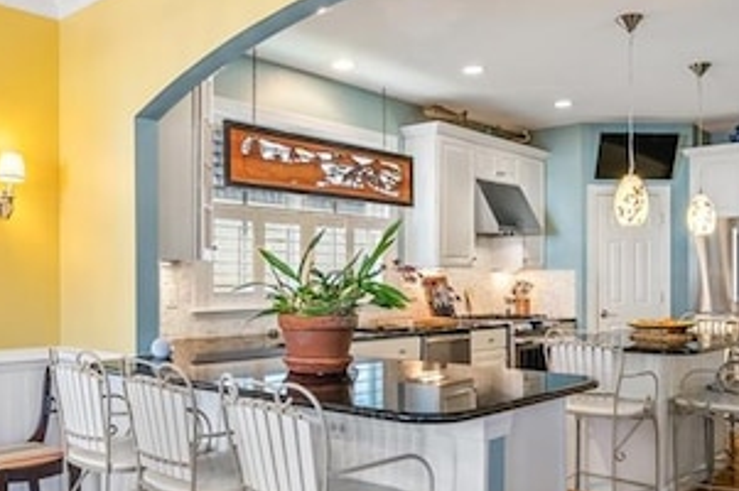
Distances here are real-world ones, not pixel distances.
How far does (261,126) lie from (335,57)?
716 mm

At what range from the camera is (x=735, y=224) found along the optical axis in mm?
6871

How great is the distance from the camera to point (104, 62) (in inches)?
148

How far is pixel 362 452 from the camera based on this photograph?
2539 mm

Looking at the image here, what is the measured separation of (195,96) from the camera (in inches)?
157

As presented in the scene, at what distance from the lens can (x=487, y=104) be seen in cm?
653

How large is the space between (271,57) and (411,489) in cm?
344

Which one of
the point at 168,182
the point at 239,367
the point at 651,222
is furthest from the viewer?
the point at 651,222

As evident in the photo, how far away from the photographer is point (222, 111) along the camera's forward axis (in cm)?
479

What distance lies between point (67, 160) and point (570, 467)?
3.44 m

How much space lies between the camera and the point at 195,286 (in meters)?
4.64

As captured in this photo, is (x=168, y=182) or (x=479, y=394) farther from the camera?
(x=168, y=182)

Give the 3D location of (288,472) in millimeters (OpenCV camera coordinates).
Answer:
(-223, 624, 1991)

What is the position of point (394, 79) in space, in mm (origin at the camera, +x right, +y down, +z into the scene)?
(185, -1255, 5653)

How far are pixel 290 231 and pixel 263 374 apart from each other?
248 centimetres

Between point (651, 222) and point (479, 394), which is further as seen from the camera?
point (651, 222)

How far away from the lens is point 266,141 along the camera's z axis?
4.81 metres

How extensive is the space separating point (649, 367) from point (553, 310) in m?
3.38

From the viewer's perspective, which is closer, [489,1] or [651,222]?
[489,1]

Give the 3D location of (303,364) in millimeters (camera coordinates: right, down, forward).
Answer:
(-254, 457, 2787)

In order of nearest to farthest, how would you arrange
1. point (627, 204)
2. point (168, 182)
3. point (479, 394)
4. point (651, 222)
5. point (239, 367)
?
point (479, 394)
point (239, 367)
point (168, 182)
point (627, 204)
point (651, 222)

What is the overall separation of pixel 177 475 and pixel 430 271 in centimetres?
427

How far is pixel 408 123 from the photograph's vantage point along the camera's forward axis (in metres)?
6.27
